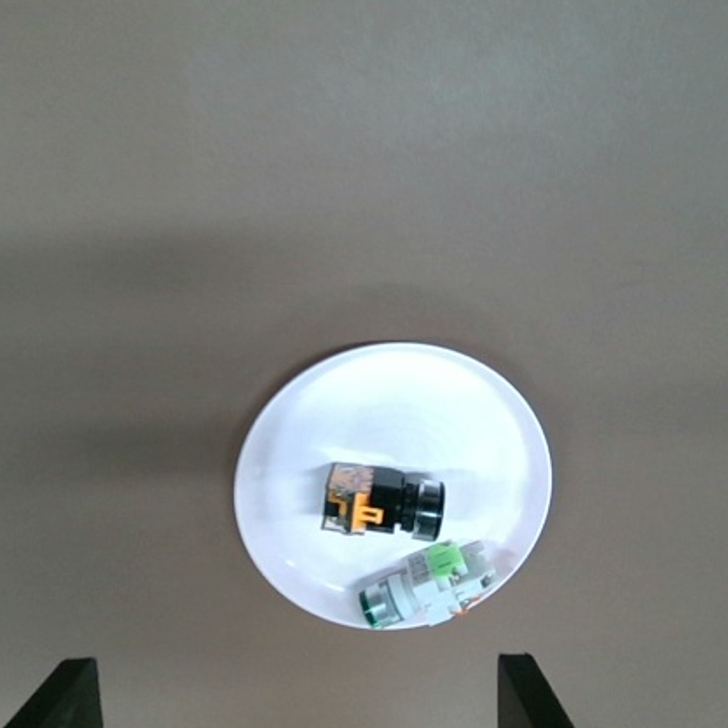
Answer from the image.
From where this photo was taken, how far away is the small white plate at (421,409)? 39.0 centimetres
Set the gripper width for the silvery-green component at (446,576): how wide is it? 4.3 centimetres
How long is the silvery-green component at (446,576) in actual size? 8.0 centimetres
